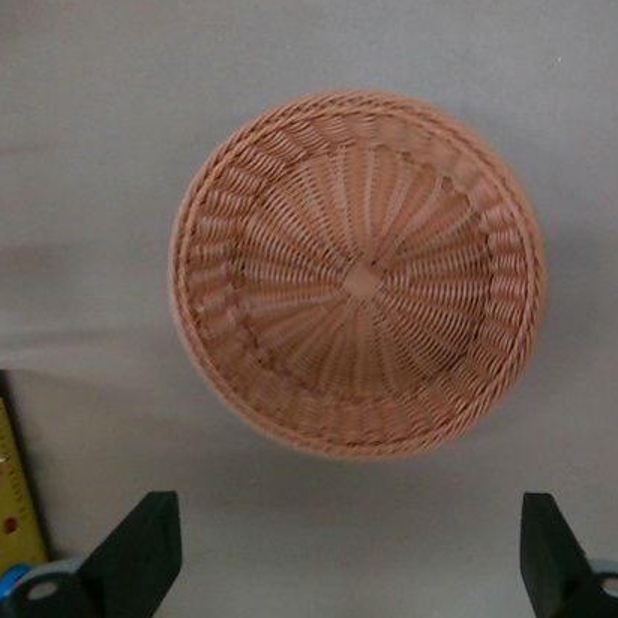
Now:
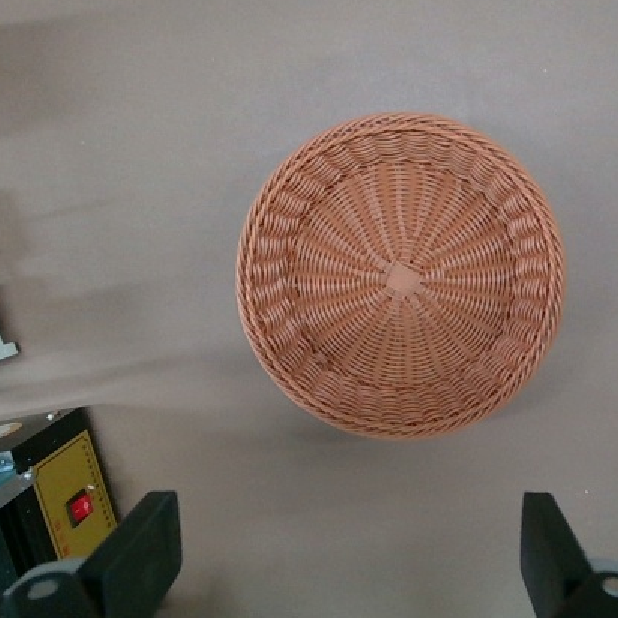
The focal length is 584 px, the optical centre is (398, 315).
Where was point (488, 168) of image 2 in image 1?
[473, 171]
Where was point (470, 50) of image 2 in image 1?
[474, 22]
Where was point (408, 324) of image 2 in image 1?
[363, 332]
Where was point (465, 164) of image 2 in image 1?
[449, 161]
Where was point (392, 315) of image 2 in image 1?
[345, 320]
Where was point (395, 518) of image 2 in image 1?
[328, 527]
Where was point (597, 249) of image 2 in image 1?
[587, 275]
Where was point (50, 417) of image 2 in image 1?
out of view
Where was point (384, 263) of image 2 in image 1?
[343, 260]
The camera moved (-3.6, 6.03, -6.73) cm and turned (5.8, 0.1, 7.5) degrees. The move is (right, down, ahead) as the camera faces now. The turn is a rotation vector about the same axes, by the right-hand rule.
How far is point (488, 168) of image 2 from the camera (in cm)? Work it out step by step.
Same point in image 1: (473, 171)
Lens distortion: small
With the camera's turn undone = (473, 171) rotated by (-5.8, -0.1, -7.5) degrees = (455, 224)
Parallax in y = 224 − 168 = 56 px
Pixels from centre = 224 − 315 = -91 px
Depth = (focal length × move down − pixels from centre × move ahead) / parallax = (584 × 6.03 − (-91) × (-6.73)) / 56 = (3521.52 − 612.43) / 56 = 2909.09 / 56 = 51.9 cm
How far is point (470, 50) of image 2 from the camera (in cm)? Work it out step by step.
Same point in image 1: (474, 22)
Lens distortion: small
With the camera's turn undone = (474, 22) rotated by (-5.8, -0.1, -7.5) degrees = (436, 86)
Parallax in y = 86 − 50 = 36 px
Pixels from centre = 86 − 315 = -229 px
Depth = (focal length × move down − pixels from centre × move ahead) / parallax = (584 × 6.03 − (-229) × (-6.73)) / 36 = (3521.52 − 1541.17) / 36 = 1980.35 / 36 = 55.0 cm
